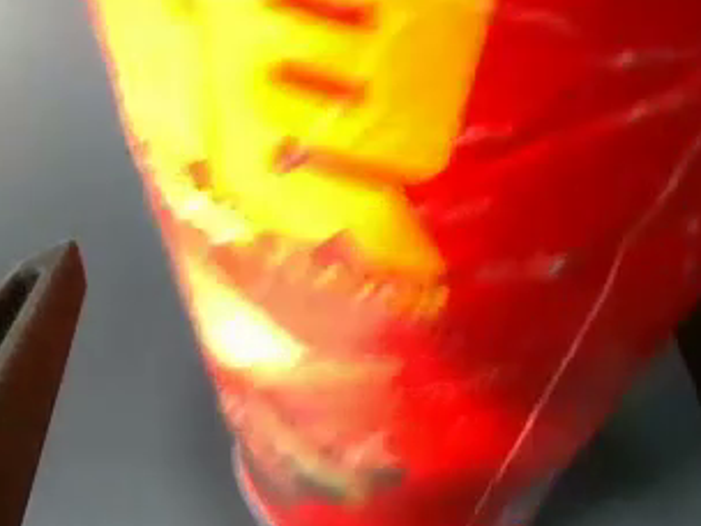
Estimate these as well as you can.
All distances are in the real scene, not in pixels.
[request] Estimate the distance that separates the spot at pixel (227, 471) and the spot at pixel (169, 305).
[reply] Estimated: 48 mm.
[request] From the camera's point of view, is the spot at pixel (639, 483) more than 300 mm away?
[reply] No
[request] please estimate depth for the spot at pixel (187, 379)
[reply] Around 184 mm.
